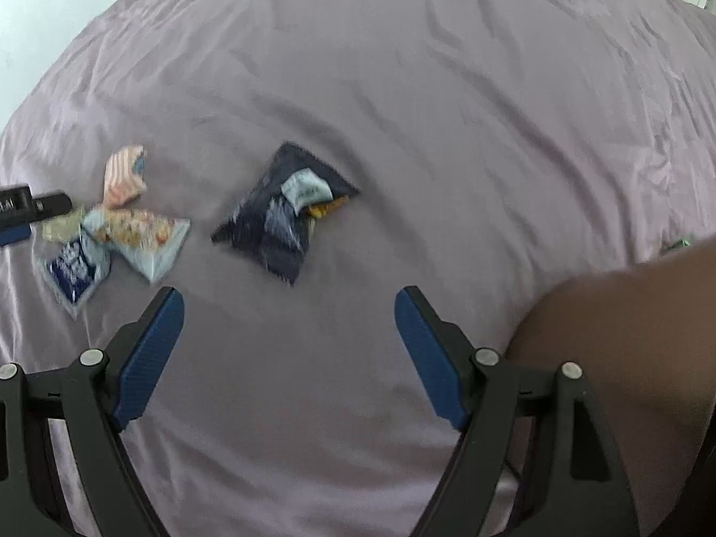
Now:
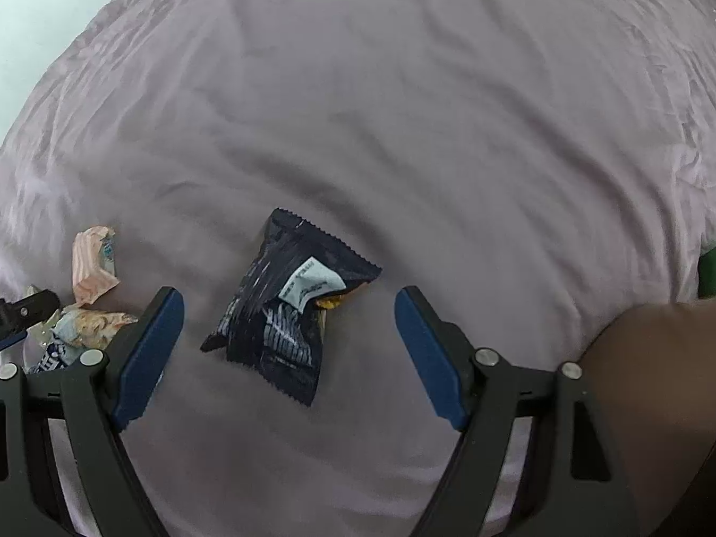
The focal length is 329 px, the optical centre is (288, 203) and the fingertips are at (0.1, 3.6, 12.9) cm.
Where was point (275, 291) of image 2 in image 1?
[278, 189]
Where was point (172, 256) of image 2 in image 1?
[195, 172]
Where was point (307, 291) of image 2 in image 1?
[302, 193]
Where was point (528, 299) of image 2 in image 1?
[482, 239]
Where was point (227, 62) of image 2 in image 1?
[258, 33]
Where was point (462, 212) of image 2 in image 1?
[432, 162]
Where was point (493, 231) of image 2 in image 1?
[457, 180]
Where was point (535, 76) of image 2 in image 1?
[512, 72]
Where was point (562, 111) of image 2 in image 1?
[531, 101]
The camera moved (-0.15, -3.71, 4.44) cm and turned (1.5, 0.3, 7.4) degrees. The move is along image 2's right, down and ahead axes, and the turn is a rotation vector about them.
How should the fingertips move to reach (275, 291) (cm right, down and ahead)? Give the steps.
In image 1: (278, 189)
Lens distortion: small
With the camera's turn undone = (278, 189) rotated by (-1.5, -0.3, -7.4) degrees = (275, 199)
Disparity in y = 199 − 291 = -92 px
Pixels from centre = 199 − 203 = -4 px
Depth = (focal length × move down − pixels from centre × move ahead) ÷ disparity = (329 × (-3.71) − (-4) × 4.44) ÷ (-92) = (-1220.59 − (-17.76)) ÷ (-92) = -1202.83 ÷ (-92) = 13.1 cm
Right of the camera = (x − centre x) × depth ÷ focal length = (275 − 288) × 13.1 ÷ 329 = -0.5 cm
Down from the camera = (y − centre y) × depth ÷ focal length = (291 − 203) × 13.1 ÷ 329 = 3.5 cm
From the fingertips = (right, down, depth) − fingertips = (-0.5, 3.5, 13.1) − (0.1, 3.6, 12.9) = (-0.6, -0.1, 0.2) cm
If I closed now, would that point be between the fingertips? yes
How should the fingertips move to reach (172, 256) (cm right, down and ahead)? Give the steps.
In image 1: (195, 172)
Lens distortion: too large to triangulate
Depth ≈ 17.3 cm
Right of the camera ≈ -6.5 cm
Down from the camera ≈ 3.0 cm
From the fingertips = (right, down, depth) − fingertips = (-6.5, 3.0, 17.3) − (0.1, 3.6, 12.9) = (-6.6, -0.6, 4.4) cm
If I closed now, would that point be between the fingertips? no
